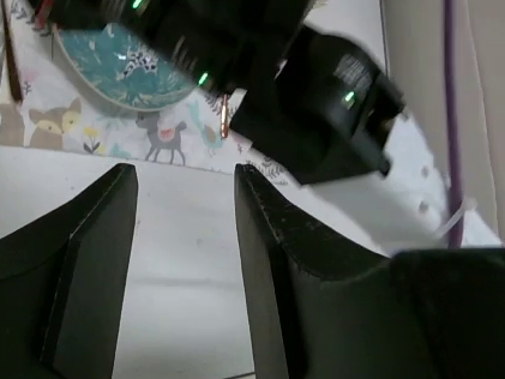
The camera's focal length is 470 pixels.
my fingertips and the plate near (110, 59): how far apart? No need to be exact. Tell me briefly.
407 millimetres, roughly.
